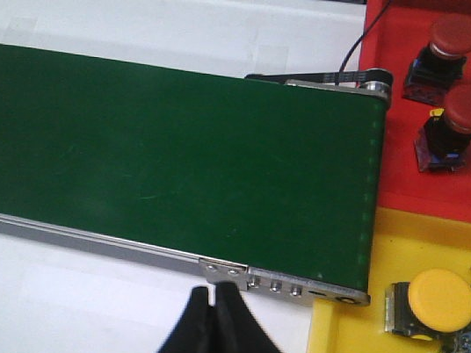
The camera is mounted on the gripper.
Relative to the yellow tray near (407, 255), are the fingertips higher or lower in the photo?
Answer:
lower
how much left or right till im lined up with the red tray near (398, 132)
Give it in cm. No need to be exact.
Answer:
17 to the right
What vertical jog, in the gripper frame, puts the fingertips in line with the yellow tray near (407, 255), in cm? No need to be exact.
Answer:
9 down
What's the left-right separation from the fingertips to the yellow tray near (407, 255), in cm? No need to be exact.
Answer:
15 to the right
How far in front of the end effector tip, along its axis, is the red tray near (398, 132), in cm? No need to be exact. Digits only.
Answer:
28
